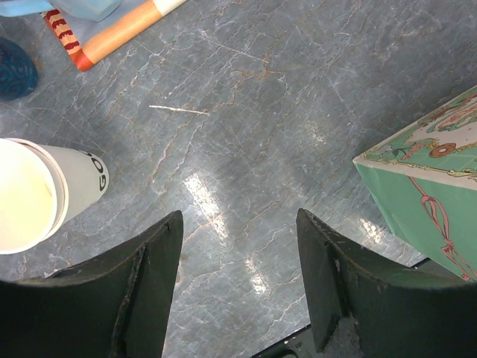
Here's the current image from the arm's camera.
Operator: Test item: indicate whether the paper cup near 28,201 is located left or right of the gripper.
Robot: Left
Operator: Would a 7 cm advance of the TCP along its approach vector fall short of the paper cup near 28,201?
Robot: No
